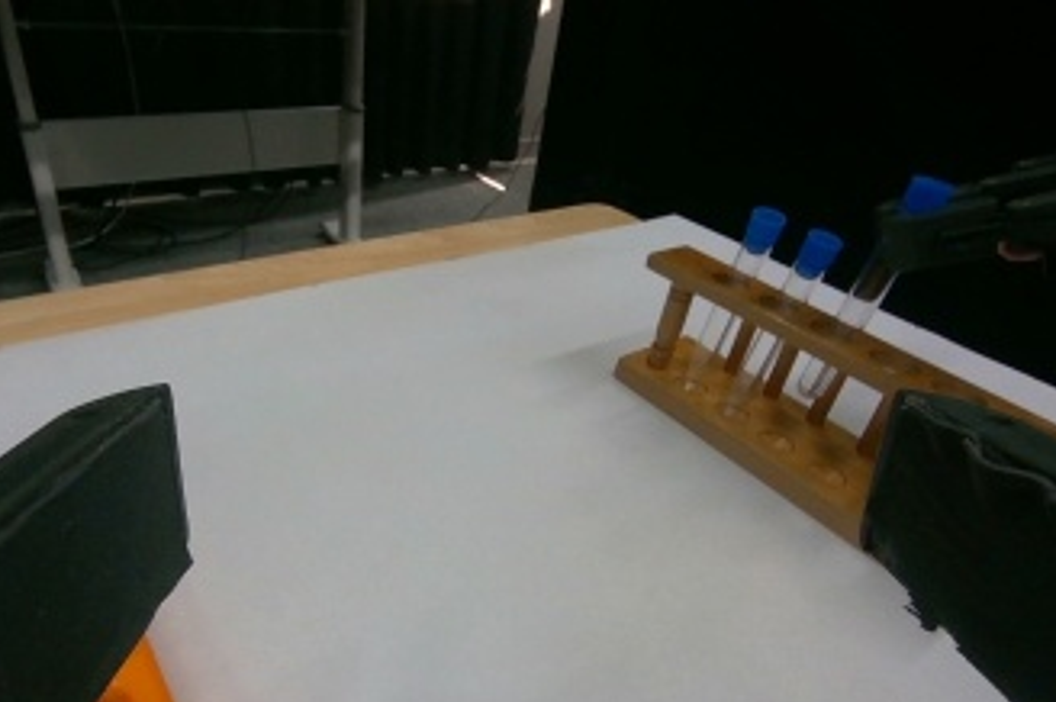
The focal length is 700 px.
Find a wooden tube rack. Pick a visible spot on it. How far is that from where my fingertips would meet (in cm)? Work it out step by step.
Where the fingertips would meet: at (517, 434), depth ≈ 11.4 cm
Wooden tube rack: at (806, 455), depth ≈ 37.4 cm
Forward = object depth - fingertip depth = 37.4 - 11.4 = 26.0 cm
Right of the fingertips ≈ 17.7 cm
Down from the fingertips ≈ 2.9 cm
Straight-line distance = √(forward² + right² + down²) = √(26.0² + 17.7² + 2.9²) = 31.6 cm
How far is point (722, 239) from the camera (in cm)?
66.8
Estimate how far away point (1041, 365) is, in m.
0.889
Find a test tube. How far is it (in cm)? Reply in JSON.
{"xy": [767, 220], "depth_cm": 34.9}
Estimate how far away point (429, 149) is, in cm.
254.7
